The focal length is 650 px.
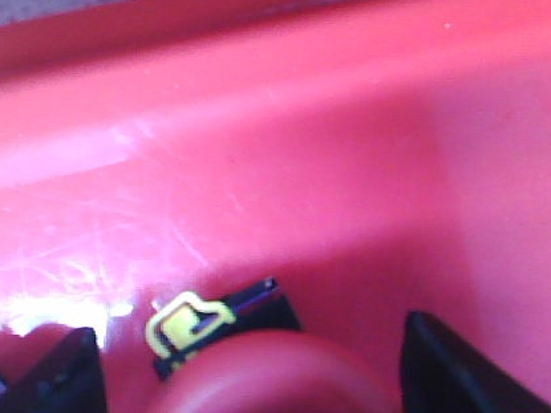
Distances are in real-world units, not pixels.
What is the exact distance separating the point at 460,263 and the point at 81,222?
90 mm

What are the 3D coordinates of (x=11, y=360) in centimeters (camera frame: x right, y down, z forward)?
(-6.0, 3.5, 14.8)

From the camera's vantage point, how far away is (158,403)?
9.7 centimetres

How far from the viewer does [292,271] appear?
0.15m

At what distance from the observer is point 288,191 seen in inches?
6.11

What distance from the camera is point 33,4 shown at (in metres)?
0.13

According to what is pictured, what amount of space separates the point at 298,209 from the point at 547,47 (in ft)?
0.25

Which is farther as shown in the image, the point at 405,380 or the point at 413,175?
the point at 413,175

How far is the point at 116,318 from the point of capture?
150mm

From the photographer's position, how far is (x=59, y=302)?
14.9cm

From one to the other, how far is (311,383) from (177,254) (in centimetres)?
6.5

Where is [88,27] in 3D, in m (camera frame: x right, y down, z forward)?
(-0.042, -0.040, 0.144)

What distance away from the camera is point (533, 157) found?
163 millimetres

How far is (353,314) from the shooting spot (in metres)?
0.15

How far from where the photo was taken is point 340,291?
6.09 inches

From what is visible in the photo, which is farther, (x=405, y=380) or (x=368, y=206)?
(x=368, y=206)

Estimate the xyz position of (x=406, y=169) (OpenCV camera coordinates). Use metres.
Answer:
(0.031, -0.009, 0.158)

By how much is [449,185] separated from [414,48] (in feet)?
0.11

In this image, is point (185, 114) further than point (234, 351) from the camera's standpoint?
Yes

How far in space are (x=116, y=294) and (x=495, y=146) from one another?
9.8cm

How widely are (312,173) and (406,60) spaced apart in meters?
0.04
